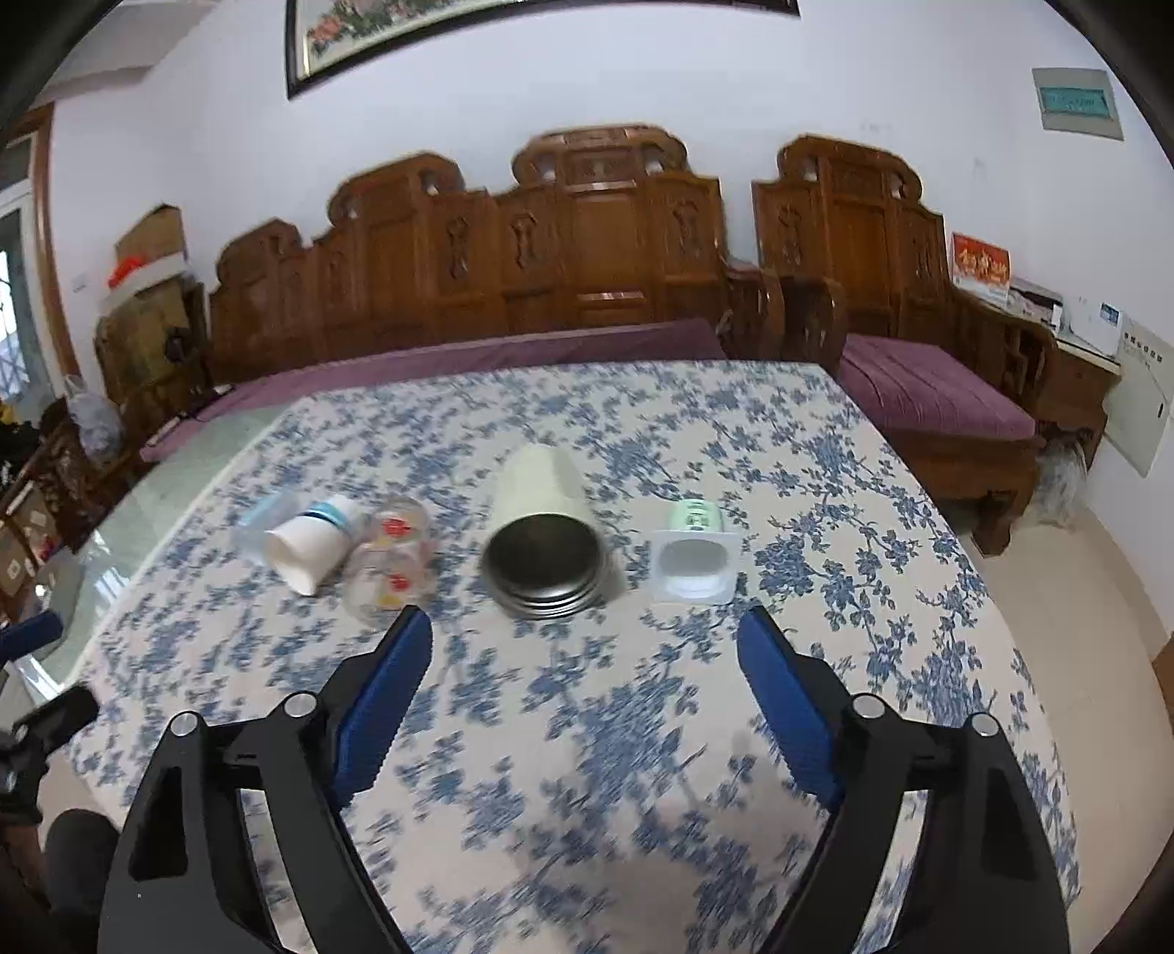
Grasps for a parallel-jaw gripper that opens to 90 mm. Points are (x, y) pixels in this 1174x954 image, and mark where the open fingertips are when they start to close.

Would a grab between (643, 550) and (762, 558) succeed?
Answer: Yes

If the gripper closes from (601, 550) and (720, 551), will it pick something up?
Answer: No

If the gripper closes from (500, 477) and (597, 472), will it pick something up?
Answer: No

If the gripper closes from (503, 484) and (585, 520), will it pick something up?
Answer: No

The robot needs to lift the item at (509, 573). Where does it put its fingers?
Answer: [[484, 509], [599, 498]]

